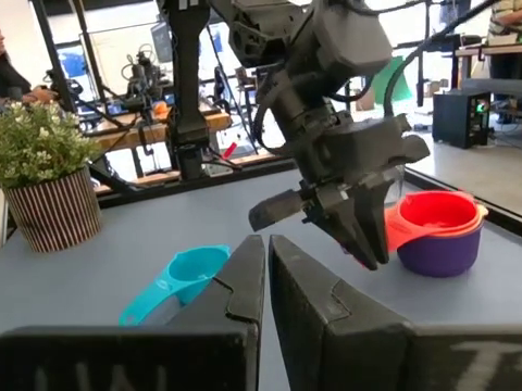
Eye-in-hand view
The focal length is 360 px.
With the gripper as reference, the purple plastic measuring cup at 436,252 sits to the right.
The forward distance from the fingertips along the tool axis to the purple plastic measuring cup at 436,252 is 219 mm.
